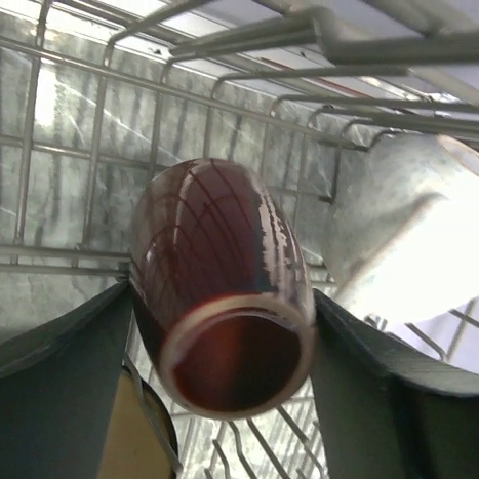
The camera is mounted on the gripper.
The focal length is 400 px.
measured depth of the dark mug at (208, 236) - 12.1 centimeters.
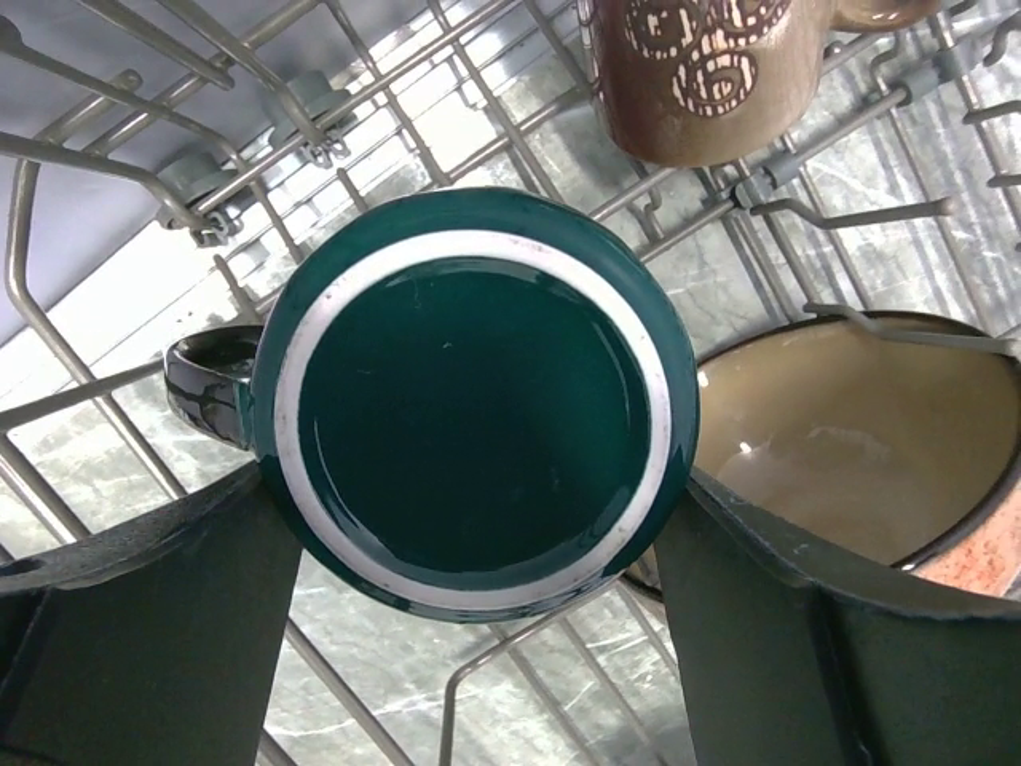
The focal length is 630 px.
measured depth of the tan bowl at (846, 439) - 24.3 centimeters.
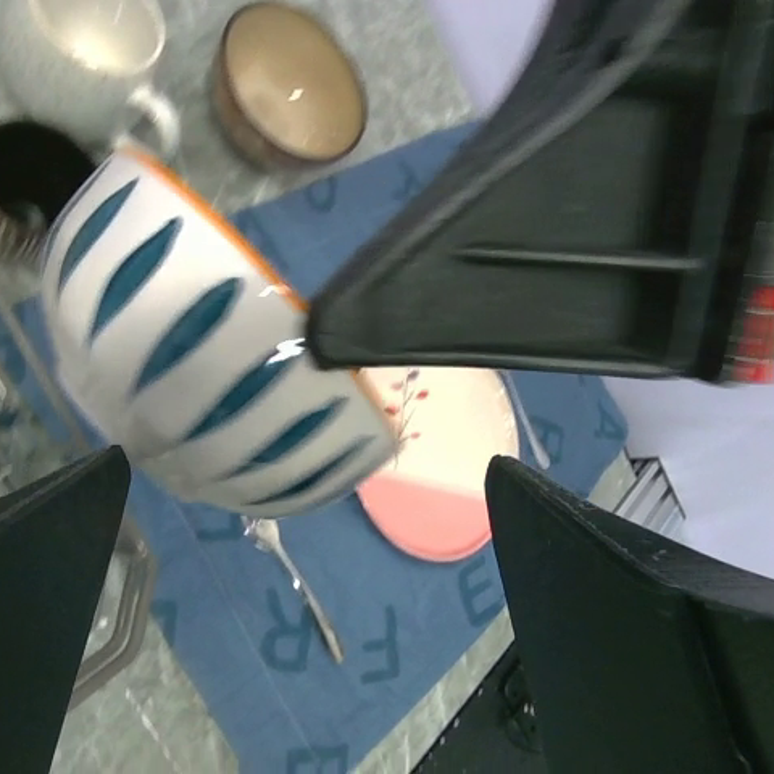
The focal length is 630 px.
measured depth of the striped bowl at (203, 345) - 12.8 centimeters.
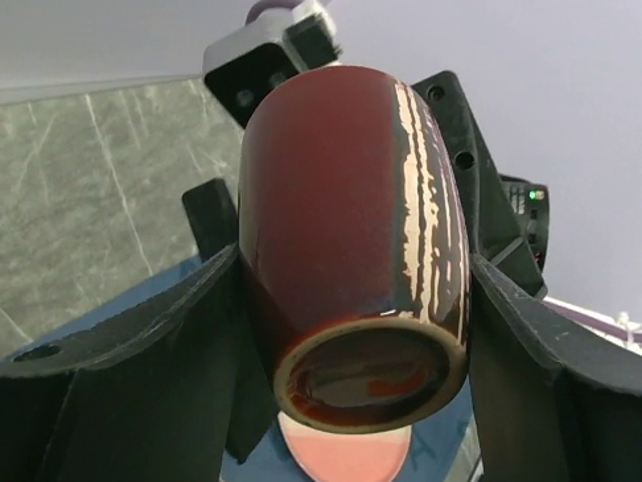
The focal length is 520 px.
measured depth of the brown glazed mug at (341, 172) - 12.0 centimeters.
